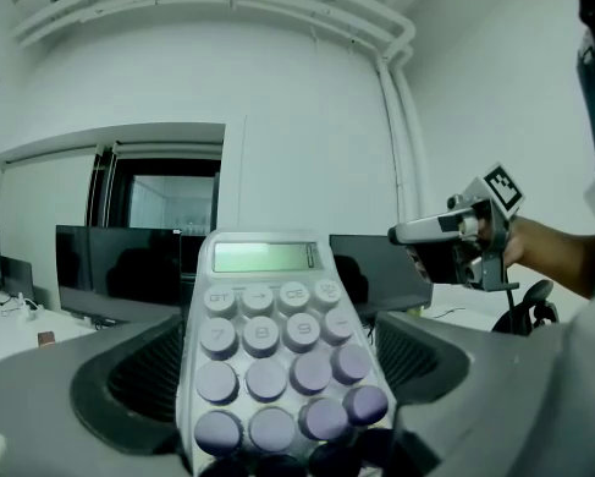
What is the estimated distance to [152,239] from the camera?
528 mm

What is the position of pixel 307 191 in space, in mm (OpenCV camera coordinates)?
(53, -249, 957)

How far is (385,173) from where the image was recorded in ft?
3.707

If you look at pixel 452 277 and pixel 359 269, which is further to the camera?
pixel 359 269

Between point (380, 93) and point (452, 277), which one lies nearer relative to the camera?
point (452, 277)

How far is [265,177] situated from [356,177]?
54.2 centimetres

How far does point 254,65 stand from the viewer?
0.885 metres

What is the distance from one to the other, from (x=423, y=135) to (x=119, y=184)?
218.3cm

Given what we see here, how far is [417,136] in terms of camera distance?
3.806 ft

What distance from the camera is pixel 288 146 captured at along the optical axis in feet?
3.065

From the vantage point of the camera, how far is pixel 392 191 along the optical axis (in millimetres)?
1143

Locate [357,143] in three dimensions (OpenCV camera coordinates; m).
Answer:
(0.387, -0.600, 1.071)

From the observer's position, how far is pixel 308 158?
3.166 feet

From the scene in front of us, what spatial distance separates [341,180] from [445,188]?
2.509ft

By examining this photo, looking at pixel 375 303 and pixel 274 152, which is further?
pixel 274 152

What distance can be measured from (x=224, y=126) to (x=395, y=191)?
3.694 ft

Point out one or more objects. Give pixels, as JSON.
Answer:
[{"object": "calculator", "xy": [271, 347]}]

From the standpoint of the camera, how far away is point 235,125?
83.4 centimetres
